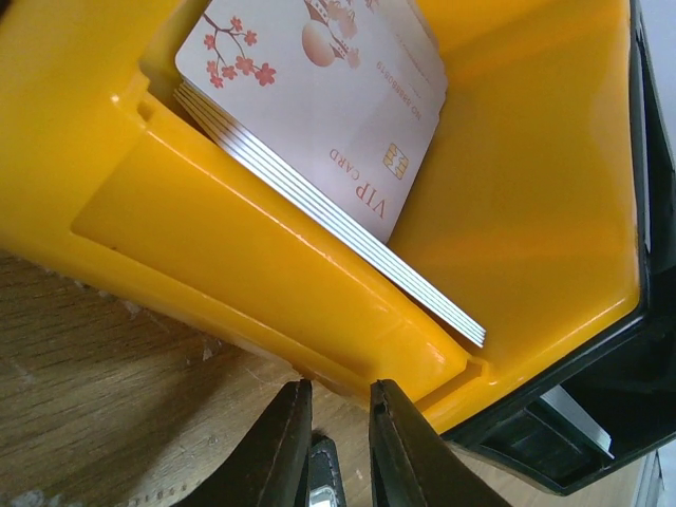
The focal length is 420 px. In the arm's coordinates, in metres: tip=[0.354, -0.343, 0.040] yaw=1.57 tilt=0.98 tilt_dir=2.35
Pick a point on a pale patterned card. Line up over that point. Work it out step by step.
Pale patterned card: pixel (313, 74)
Spot straight below the gripper: (339, 406)
Error right in the picture ~ 0.001 m
Error up in the picture ~ 0.089 m
Picture right, in the arm's axes = (cos(yaw), sin(yaw)) = (cos(1.57), sin(1.57)) = (0.001, 1.000)
Picture up, in the arm's axes = (-sin(yaw), cos(yaw)) = (-1.000, 0.001)
Move = error right * picture right + error up * picture up = 0.001 * (0.001, 1.000) + 0.089 * (-1.000, 0.001) = (-0.089, 0.001) m
Target = tip + move = (0.354, -0.343) + (-0.089, 0.001) = (0.265, -0.342) m
Distance to move = sqrt((-0.089)**2 + 0.001**2) = 0.089 m
Lined up already (within 0.02 m)? 0.089 >= 0.02, so no
